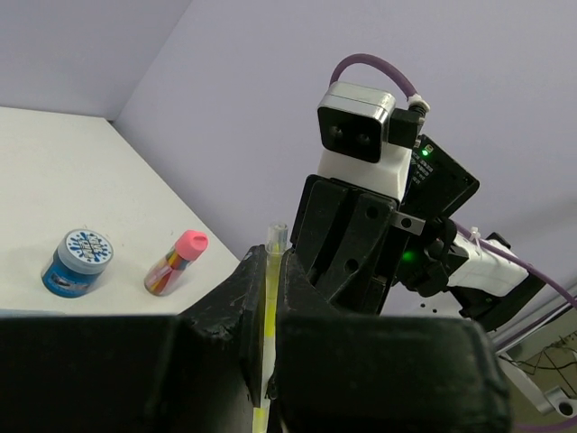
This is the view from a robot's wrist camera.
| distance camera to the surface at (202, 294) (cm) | 66.2 |
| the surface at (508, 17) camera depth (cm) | 63.3 |
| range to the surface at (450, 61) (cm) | 67.4 |
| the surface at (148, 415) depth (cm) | 3.3 |
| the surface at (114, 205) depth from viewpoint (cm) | 66.9 |
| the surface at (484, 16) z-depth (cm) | 64.4 |
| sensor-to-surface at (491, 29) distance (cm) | 64.4 |
